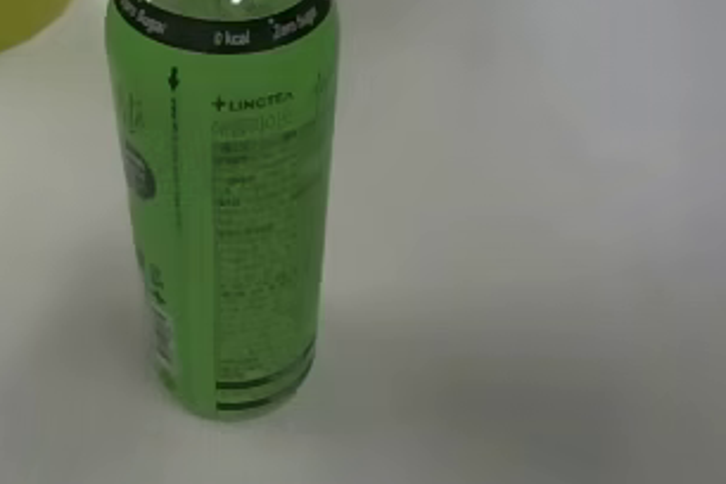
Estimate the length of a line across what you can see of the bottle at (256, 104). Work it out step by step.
Physical size: about 5.9 cm
Edge pixels: (115, 104), (333, 104)
Size in pixels = 333 - 115 = 218 px
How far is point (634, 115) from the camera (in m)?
0.459
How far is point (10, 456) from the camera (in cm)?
33.5
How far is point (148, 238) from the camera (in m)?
0.284
